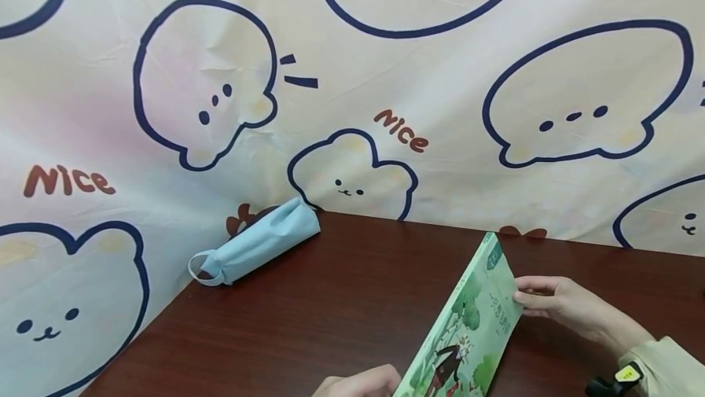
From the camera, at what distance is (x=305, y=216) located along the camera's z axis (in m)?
0.710

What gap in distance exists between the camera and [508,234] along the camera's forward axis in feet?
2.277

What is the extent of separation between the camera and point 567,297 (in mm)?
426

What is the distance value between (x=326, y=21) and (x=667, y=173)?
56.5 centimetres

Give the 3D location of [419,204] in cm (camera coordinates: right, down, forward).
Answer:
(13.1, 1.3, 71.9)

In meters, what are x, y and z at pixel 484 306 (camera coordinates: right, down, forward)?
(0.145, 0.132, 0.392)

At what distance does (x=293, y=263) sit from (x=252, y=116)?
0.295m

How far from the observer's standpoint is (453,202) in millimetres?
690

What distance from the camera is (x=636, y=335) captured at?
14.58 inches

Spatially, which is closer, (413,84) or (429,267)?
(413,84)

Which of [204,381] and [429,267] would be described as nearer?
[204,381]

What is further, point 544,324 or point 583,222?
point 583,222

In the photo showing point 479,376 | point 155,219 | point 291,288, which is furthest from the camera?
point 291,288

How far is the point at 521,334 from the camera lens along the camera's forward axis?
0.498 m

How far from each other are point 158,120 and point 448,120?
0.403 metres

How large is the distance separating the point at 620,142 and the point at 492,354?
41.3cm

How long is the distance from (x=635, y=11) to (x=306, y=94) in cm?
46.7

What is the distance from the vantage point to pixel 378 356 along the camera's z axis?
49.2cm

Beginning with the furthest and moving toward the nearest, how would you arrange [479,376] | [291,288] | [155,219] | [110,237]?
[291,288], [155,219], [110,237], [479,376]

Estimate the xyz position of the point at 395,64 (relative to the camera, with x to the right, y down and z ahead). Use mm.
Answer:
(63, -215, 560)

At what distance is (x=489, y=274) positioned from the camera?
393 millimetres

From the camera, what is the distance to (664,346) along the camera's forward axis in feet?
1.115

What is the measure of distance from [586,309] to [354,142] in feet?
1.505
